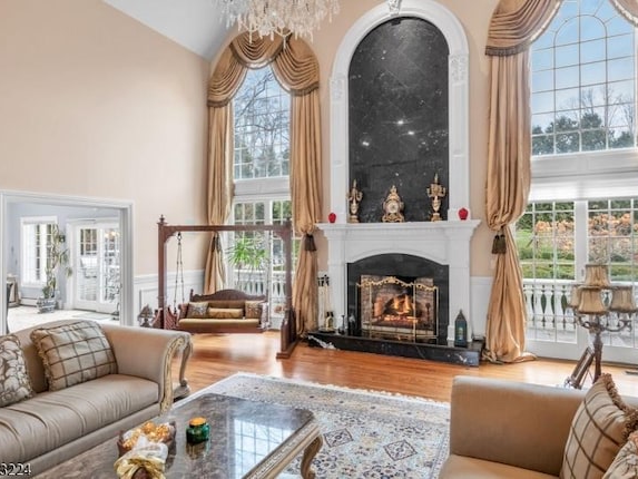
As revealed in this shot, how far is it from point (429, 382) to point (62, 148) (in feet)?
16.3

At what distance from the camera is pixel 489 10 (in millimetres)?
4971

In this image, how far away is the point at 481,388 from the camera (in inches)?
76.7

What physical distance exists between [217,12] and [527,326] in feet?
21.3

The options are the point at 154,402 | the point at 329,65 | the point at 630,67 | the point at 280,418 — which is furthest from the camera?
the point at 329,65

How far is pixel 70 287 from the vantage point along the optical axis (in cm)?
912

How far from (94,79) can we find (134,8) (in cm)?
126

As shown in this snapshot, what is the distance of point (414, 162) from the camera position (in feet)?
17.6

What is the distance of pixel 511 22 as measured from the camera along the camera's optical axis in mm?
4779

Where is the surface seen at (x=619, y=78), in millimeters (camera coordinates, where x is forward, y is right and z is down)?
(4532, 3484, -1863)

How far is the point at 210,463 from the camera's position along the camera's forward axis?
1.85 m

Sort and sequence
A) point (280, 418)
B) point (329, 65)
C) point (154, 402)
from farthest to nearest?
point (329, 65) > point (154, 402) > point (280, 418)

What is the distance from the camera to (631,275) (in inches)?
178

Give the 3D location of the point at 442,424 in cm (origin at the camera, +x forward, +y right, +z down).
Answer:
(313, 98, 147)

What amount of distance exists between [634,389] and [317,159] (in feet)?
15.2

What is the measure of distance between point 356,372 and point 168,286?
11.2 ft

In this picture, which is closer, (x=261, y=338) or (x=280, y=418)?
(x=280, y=418)

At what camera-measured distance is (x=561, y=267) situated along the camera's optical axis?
4.84 meters

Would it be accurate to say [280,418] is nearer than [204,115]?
Yes

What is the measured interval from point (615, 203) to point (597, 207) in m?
0.18

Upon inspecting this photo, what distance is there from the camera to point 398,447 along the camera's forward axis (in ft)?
9.26

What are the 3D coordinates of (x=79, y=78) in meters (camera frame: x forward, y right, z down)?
(4.97, -2.95, -1.99)
